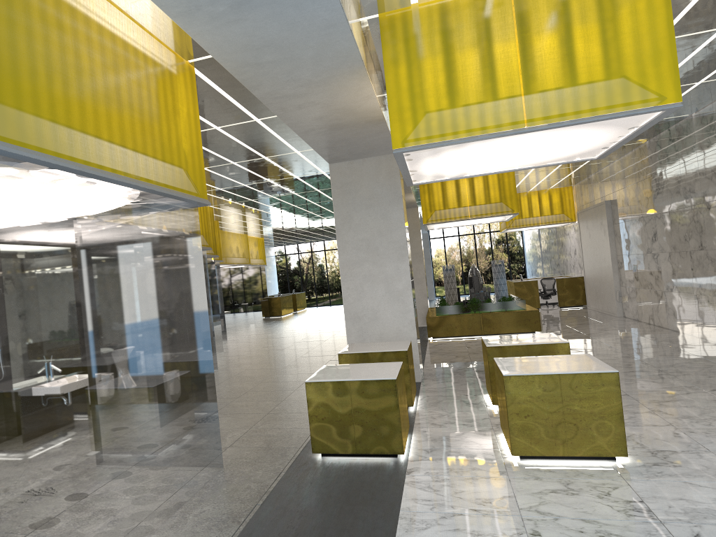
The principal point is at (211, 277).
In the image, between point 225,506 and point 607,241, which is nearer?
point 225,506

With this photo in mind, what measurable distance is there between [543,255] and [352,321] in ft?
102

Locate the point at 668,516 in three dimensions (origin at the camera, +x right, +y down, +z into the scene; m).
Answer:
(4.43, 2.32, 5.81)

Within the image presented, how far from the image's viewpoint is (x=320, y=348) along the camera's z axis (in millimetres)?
22209

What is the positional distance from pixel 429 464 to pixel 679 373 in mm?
7849

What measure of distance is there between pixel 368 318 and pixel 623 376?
5262mm

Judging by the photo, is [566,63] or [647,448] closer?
[566,63]

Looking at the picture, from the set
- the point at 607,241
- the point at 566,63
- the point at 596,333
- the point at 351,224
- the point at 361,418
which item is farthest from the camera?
the point at 607,241

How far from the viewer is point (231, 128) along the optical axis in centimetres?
1242

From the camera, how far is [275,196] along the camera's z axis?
22837 mm

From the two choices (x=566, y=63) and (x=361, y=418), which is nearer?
(x=566, y=63)

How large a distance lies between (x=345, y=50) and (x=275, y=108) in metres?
2.26

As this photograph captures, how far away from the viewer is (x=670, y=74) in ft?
21.5

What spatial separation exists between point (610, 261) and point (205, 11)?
77.1 feet

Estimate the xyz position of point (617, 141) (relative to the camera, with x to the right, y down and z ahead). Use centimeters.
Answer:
(571, -192, 843)

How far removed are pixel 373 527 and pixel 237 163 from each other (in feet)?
37.4

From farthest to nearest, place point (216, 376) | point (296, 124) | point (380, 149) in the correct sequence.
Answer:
1. point (216, 376)
2. point (380, 149)
3. point (296, 124)

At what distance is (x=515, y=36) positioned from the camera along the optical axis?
711 centimetres

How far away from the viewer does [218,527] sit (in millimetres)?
6564

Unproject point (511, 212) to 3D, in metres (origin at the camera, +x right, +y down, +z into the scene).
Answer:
(10.11, -2.21, 20.19)

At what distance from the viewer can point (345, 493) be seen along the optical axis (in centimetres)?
725

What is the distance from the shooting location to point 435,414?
1064 cm

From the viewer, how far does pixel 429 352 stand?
60.5 ft
